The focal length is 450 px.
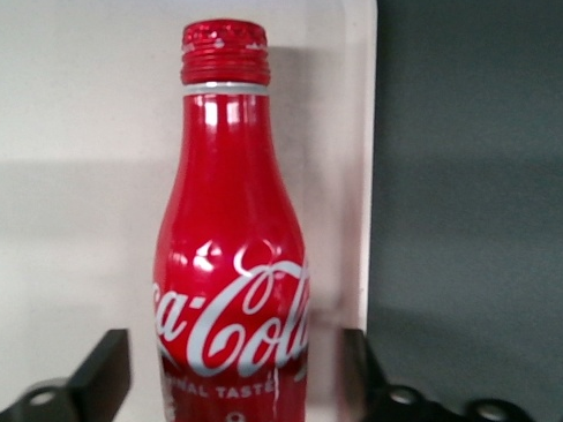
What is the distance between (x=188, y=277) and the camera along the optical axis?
0.125 metres

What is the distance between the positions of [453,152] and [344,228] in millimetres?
52

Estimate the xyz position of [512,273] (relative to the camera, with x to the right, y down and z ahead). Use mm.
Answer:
(92, 25, 183)

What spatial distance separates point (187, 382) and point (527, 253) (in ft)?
0.456

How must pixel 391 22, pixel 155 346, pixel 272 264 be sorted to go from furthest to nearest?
pixel 155 346 → pixel 391 22 → pixel 272 264

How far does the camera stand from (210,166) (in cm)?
12.7

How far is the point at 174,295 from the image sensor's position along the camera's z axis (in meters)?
0.128

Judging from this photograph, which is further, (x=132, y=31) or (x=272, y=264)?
(x=132, y=31)

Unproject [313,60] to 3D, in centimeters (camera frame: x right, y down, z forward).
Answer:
(1.2, -5.9, 17.3)

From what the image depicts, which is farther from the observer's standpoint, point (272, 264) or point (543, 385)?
point (543, 385)

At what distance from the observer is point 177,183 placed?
135mm

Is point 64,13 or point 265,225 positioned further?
point 64,13

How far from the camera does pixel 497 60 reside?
0.171 m

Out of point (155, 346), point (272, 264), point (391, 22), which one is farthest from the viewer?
point (155, 346)

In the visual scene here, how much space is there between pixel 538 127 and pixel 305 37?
96mm

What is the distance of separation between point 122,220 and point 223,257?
3.14 inches

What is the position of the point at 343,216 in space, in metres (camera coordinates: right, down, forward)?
(0.024, 0.002, 0.180)

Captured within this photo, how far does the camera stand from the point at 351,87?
0.172 meters

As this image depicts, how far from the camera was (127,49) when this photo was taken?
0.175m

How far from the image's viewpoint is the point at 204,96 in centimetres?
12.9

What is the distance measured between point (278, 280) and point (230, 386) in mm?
35

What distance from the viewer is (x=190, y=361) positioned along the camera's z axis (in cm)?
13.0
